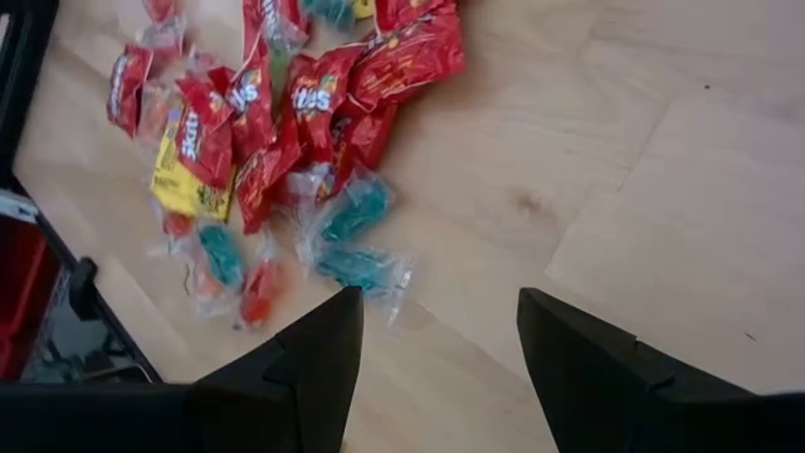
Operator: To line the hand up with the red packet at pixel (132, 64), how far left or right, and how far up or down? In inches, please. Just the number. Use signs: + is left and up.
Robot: [10.1, 2.7]
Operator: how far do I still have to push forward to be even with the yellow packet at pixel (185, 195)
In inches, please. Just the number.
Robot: 7.9
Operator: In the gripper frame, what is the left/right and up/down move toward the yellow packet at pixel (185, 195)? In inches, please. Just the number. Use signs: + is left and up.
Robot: [7.0, -1.1]
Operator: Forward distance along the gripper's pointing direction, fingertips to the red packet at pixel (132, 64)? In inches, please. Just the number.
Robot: 11.6
